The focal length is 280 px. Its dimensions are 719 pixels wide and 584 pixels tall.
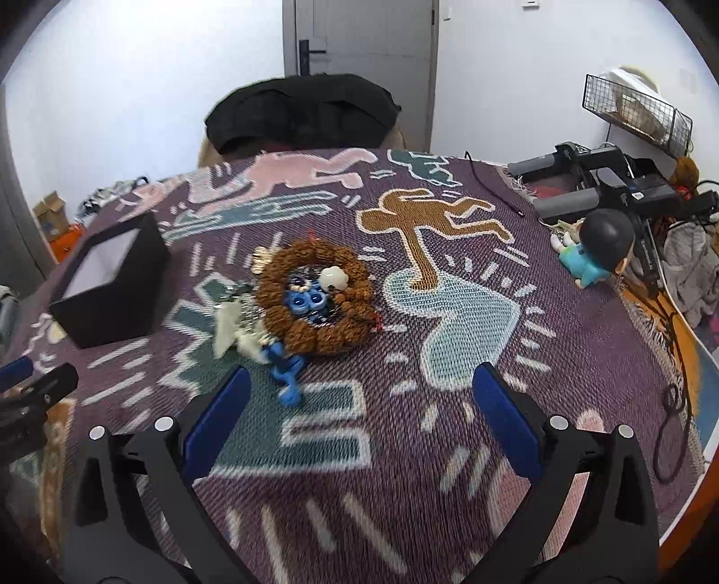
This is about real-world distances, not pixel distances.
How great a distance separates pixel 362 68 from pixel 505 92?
2.824ft

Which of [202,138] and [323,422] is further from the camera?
[202,138]

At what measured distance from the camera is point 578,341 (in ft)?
0.571

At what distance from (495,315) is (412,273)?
78 millimetres

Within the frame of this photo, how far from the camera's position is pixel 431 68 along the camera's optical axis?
4.092ft

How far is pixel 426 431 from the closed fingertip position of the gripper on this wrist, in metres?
0.058

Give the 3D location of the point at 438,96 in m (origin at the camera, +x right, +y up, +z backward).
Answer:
(0.475, 1.154, -1.326)

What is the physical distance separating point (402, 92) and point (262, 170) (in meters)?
1.444

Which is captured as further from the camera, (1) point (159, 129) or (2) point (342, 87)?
(1) point (159, 129)

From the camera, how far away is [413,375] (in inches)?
6.50

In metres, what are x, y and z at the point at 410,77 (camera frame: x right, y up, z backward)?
(0.307, 1.269, -1.289)

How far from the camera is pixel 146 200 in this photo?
14.63 inches

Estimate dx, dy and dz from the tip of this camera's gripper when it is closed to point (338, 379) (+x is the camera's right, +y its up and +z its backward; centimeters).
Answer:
(-1.4, -2.0, -3.4)

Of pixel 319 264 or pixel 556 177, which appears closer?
pixel 319 264

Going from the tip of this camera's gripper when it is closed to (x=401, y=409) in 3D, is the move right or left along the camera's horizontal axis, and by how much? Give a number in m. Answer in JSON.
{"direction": "right", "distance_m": 0.023}

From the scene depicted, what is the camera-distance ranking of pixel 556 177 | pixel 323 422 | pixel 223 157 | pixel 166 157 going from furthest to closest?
1. pixel 166 157
2. pixel 223 157
3. pixel 556 177
4. pixel 323 422

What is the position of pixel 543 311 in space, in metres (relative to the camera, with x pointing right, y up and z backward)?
(0.158, -0.021, -0.200)

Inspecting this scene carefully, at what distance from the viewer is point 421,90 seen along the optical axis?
136.3 cm

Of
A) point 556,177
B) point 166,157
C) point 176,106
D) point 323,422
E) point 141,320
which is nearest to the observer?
point 323,422

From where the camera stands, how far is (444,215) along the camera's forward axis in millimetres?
308

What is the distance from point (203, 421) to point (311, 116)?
26.10 inches

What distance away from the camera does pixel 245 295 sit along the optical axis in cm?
20.9

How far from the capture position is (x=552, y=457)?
1.92 inches

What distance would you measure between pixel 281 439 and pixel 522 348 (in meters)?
0.173

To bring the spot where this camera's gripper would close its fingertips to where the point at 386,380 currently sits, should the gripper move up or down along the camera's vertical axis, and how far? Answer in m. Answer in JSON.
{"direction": "down", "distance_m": 0.021}

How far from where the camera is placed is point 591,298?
20.8 centimetres

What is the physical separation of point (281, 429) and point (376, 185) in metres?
0.321
